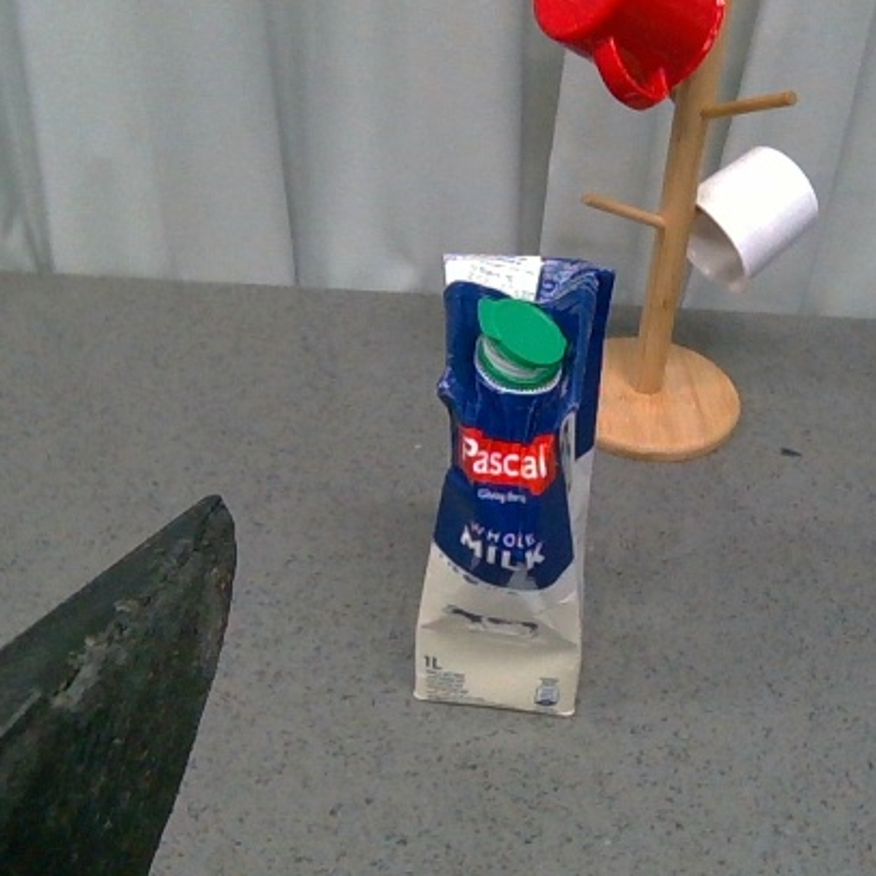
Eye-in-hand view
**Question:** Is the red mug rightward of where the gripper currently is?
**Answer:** yes

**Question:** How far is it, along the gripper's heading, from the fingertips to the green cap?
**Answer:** ~0.178 m

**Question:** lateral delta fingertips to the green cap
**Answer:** 0.006 m to the left

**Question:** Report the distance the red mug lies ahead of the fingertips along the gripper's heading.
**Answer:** ~0.342 m

